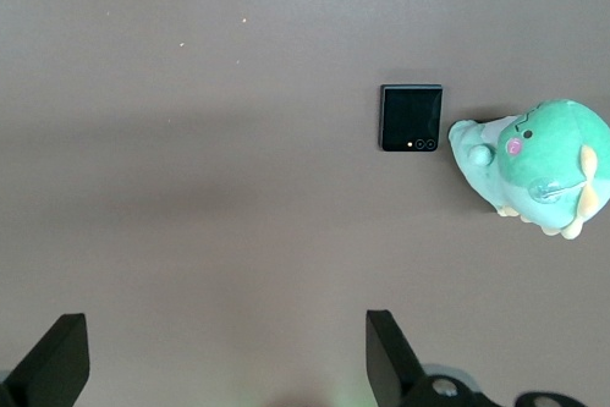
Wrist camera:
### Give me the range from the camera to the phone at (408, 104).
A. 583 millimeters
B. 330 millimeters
A

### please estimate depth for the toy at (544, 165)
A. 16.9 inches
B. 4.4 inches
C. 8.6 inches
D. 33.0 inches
A

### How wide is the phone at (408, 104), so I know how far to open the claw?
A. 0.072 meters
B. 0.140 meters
A

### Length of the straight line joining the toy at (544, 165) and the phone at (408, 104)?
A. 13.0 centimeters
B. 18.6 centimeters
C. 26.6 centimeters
B

